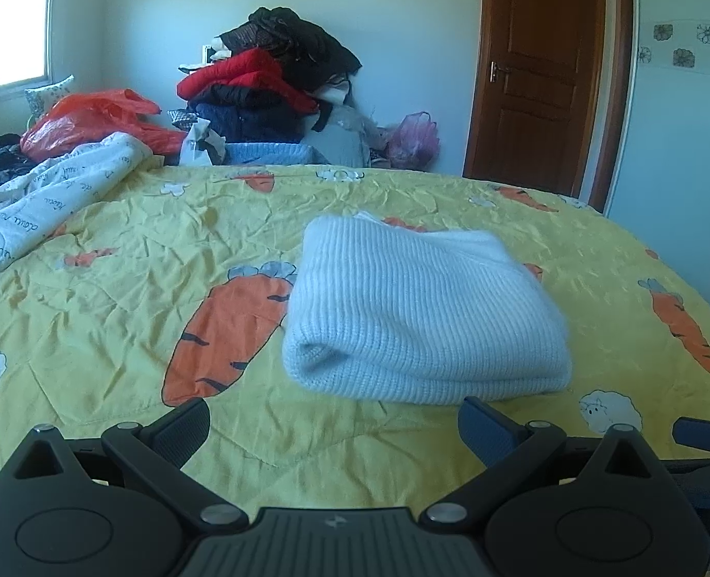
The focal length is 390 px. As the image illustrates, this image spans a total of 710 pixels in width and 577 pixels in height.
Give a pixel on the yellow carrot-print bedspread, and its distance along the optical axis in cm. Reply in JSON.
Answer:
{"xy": [98, 295], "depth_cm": 35.8}

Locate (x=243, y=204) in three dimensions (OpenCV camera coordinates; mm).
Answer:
(-181, -140, 608)

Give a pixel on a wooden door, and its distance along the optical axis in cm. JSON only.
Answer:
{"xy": [541, 69], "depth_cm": 205.8}

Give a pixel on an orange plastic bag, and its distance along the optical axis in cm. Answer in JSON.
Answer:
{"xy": [82, 120], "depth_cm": 81.9}

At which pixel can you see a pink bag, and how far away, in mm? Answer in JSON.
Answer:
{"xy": [415, 141], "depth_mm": 2113}

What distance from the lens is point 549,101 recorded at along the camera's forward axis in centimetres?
216.4

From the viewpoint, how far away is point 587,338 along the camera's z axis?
36.3 centimetres

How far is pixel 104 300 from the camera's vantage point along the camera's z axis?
353 millimetres

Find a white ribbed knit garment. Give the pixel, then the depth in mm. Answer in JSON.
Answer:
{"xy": [422, 316], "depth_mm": 287}

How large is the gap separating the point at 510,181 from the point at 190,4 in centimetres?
253.3

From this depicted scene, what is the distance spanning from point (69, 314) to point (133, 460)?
0.355 m

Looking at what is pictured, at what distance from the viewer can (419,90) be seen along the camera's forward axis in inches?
88.55

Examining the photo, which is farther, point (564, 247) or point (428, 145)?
point (428, 145)

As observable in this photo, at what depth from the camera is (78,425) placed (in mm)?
221

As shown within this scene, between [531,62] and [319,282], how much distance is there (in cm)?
259.9

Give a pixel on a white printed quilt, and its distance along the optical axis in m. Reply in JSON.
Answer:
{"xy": [26, 213], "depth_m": 0.437}

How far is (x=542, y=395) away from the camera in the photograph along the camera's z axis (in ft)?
0.952

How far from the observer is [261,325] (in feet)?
1.131

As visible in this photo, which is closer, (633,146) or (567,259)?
(567,259)

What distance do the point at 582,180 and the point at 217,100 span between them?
8.003 ft

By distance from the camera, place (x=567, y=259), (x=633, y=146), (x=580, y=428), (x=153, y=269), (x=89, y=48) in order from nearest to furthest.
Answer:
(x=580, y=428)
(x=153, y=269)
(x=567, y=259)
(x=633, y=146)
(x=89, y=48)

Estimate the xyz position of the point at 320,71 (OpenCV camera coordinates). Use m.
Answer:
(-0.173, -1.193, 1.880)

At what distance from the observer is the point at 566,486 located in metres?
0.061
